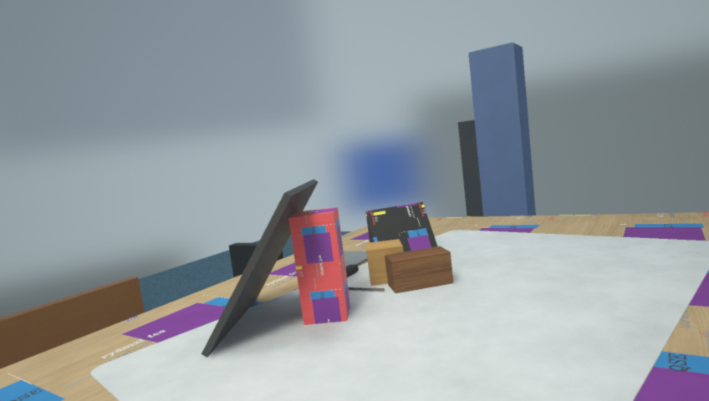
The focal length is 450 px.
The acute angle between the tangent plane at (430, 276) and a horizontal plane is 90°.
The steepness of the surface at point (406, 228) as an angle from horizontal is 59°.
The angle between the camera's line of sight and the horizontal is 6°.
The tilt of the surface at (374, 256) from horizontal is 90°.
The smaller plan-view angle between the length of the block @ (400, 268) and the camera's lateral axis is 10°.
